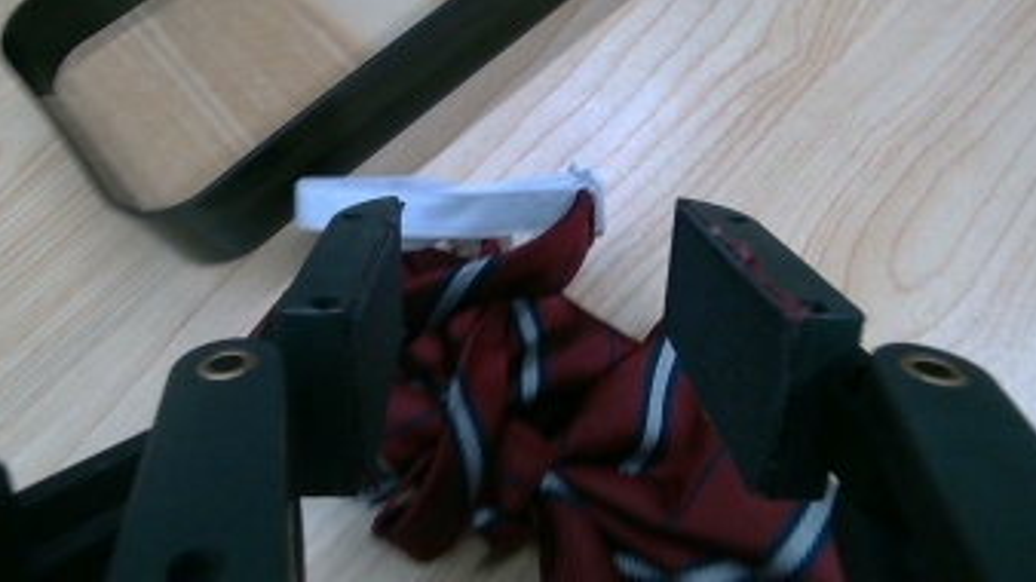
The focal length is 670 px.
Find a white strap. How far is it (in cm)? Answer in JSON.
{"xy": [510, 206], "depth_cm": 14.9}
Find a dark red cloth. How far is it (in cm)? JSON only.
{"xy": [550, 442], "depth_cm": 13.1}
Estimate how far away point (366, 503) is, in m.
0.143
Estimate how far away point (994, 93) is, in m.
0.173
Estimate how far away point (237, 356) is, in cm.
7.0
